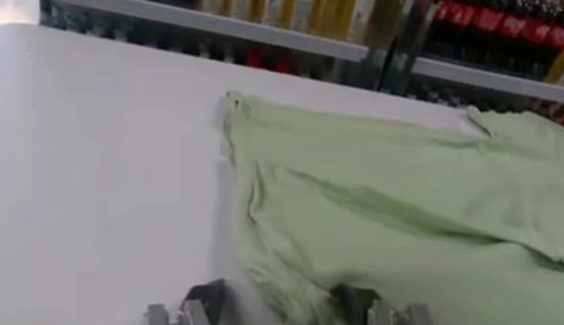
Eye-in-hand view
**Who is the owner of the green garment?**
The photo cannot show that.

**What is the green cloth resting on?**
The green cloth is resting on a white tabletop.

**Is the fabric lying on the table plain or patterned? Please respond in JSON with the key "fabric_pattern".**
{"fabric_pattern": "plain"}

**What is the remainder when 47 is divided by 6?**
Five

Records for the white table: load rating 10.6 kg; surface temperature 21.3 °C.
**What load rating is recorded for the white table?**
The recorded load rating of the white table is 10.6 kg.

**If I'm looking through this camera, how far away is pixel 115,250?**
around 0.24 meters

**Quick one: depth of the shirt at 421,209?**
around 0.33 meters

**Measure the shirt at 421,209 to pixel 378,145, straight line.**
around 0.12 meters

